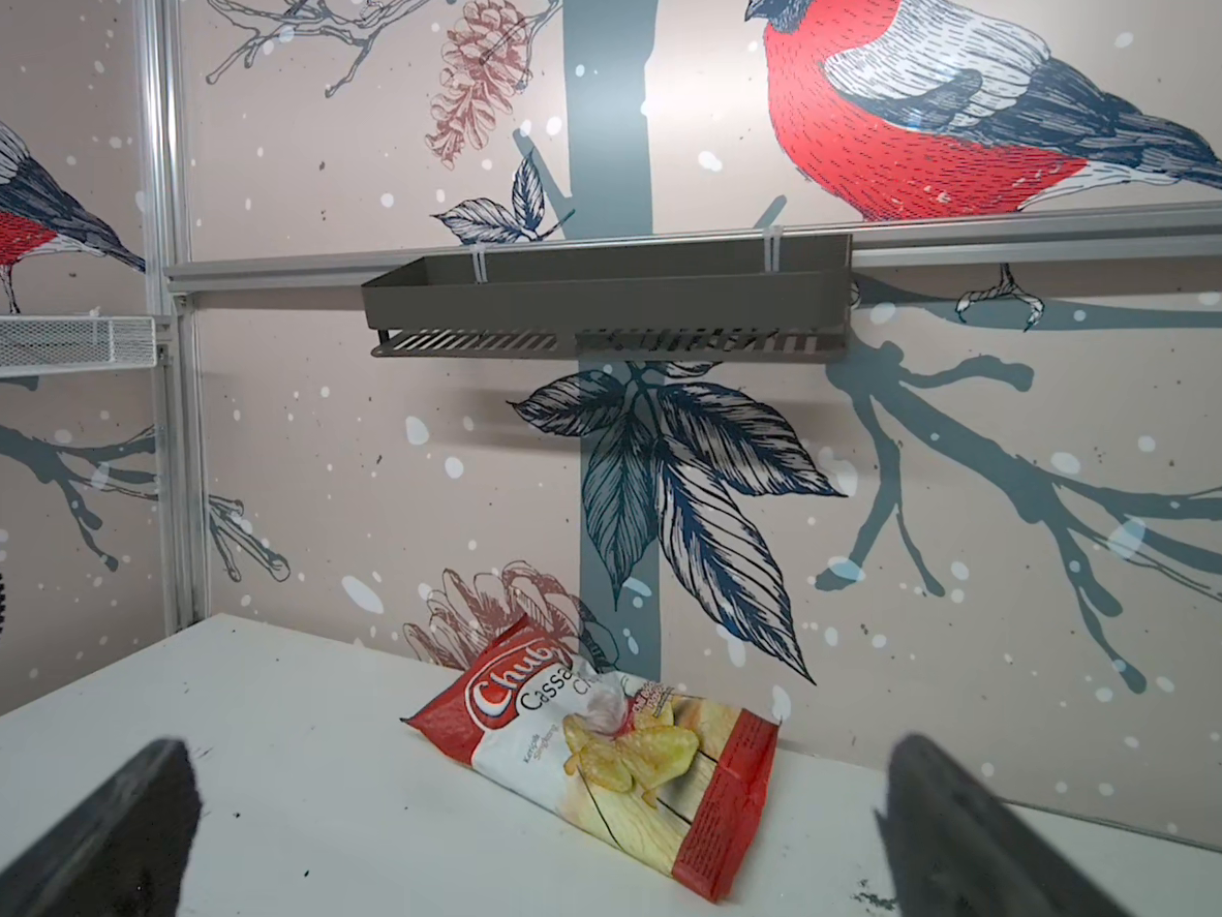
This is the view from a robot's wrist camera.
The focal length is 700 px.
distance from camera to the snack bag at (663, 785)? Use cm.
about 52.8 cm
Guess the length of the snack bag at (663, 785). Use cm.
about 25.6 cm
